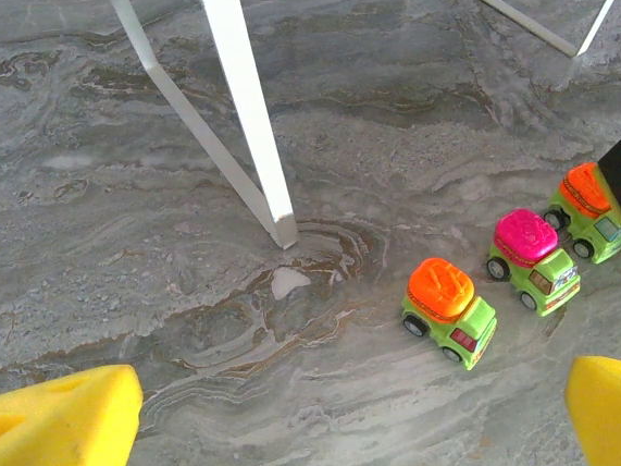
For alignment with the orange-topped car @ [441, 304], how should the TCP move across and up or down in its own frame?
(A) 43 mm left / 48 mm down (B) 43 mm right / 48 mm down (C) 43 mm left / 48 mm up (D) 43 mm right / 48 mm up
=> B
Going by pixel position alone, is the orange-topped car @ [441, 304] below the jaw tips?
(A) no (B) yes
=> A
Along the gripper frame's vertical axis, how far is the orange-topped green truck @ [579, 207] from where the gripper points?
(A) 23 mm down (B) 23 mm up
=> A
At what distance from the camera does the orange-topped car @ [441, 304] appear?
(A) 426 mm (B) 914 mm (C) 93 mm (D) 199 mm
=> D
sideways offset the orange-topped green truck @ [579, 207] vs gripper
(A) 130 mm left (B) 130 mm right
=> B
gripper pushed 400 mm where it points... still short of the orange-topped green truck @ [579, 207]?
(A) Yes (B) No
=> B
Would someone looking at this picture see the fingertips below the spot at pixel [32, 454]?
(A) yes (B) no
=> B
